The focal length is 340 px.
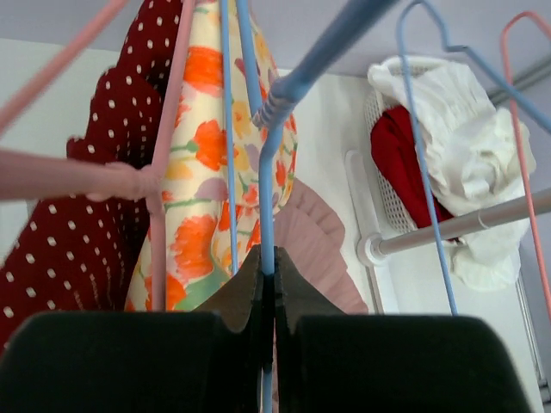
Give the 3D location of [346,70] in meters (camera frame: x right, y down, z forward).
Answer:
(0.139, -0.278, 0.665)

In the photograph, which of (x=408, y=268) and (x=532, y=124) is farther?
(x=532, y=124)

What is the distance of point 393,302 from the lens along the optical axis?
1.975ft

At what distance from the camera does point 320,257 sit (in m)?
0.580

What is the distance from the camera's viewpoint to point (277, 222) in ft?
1.868

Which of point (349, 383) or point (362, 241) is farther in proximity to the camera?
point (362, 241)

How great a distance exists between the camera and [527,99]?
0.723 meters

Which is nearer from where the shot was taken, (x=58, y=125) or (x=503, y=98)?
(x=58, y=125)

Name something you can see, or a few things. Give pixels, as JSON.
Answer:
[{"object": "blue hanger", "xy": [268, 163]}]

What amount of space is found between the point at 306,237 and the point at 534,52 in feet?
1.940

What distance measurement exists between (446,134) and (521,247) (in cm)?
41.8

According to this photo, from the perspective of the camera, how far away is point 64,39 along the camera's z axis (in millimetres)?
521

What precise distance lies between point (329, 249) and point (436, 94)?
0.319 m

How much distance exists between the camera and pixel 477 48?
24.83 inches

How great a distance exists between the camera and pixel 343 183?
625mm

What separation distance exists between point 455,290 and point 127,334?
0.727 metres

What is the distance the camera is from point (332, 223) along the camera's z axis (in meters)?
0.596

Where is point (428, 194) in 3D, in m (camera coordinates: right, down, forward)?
(0.227, -0.023, 0.500)
